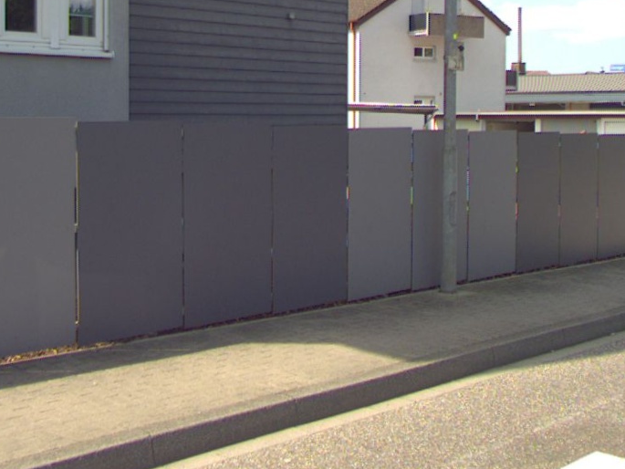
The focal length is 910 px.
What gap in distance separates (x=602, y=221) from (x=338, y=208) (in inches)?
185

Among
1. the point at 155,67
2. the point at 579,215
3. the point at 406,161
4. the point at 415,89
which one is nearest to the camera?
the point at 406,161

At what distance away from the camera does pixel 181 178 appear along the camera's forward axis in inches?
247

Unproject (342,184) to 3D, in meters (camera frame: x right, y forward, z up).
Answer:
(0.23, 7.58, 0.40)

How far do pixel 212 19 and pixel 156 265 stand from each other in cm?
482

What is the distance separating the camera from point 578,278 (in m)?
9.60

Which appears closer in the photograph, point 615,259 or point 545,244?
point 545,244

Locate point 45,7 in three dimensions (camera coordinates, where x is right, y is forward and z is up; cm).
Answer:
(-229, 743, 187)

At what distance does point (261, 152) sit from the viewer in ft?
22.5

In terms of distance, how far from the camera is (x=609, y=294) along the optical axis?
8.74m

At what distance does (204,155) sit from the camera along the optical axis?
642cm

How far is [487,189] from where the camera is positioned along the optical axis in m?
9.25

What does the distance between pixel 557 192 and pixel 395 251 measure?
287 centimetres

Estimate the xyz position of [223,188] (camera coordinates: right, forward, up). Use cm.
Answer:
(-66, 660, 32)

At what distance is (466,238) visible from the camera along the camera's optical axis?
29.4 feet

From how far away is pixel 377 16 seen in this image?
49021 millimetres

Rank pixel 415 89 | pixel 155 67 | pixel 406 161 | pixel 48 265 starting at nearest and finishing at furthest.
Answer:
1. pixel 48 265
2. pixel 406 161
3. pixel 155 67
4. pixel 415 89

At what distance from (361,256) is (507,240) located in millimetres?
2326

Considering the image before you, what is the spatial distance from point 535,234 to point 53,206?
232 inches

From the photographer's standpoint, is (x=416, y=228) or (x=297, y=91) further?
(x=297, y=91)

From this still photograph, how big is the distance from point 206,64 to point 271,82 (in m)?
1.05

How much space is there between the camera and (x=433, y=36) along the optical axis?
51.5 meters

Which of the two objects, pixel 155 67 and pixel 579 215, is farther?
pixel 579 215
